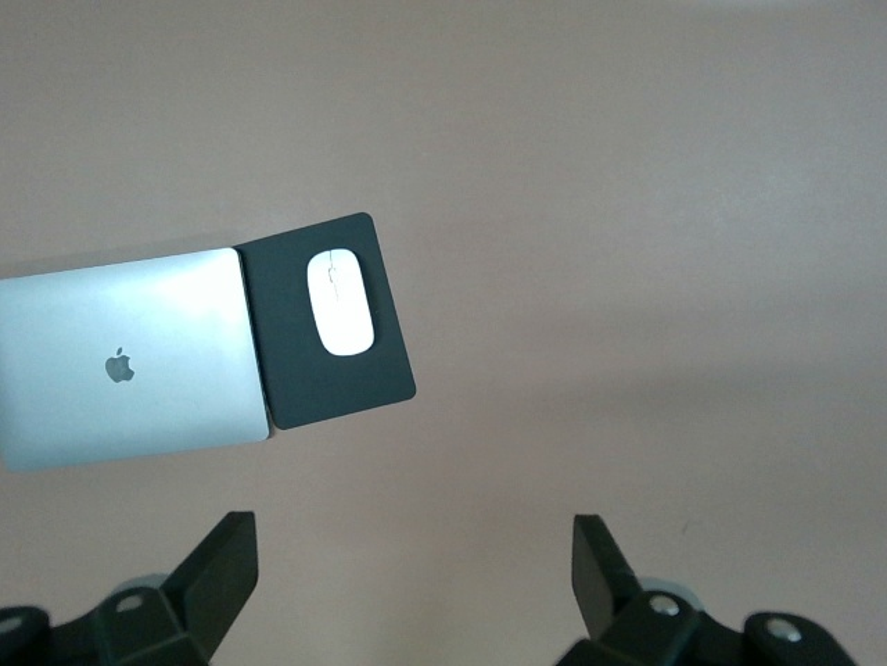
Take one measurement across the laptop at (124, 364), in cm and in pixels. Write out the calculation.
True span ~ 20.9 cm
Edge pixels: (110, 266), (137, 455)
Span in the image = sqrt((137 - 110)**2 + (455 - 266)**2) = 191 px
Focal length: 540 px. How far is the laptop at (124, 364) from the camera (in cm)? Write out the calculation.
Depth = focal length * true span / span in the image = 540 * 20.9 / 191 = 59.1 cm
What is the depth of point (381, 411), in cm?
59.3
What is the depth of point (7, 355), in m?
0.58
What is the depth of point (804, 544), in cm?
60.7
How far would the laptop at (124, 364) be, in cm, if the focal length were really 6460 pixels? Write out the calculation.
Depth = focal length * true span / span in the image = 6460 * 20.9 / 191 = 706.9 cm
